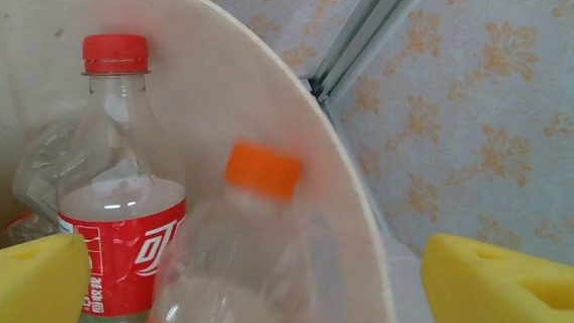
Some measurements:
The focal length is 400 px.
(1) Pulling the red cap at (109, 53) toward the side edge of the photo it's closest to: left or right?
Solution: Left
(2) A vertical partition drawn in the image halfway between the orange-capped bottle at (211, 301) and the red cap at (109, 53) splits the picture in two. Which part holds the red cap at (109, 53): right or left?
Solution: Left
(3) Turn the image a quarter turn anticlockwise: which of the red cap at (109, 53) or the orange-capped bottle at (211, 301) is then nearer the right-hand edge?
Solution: The orange-capped bottle
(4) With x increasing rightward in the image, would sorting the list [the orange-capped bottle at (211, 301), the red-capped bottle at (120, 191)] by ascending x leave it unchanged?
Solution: No
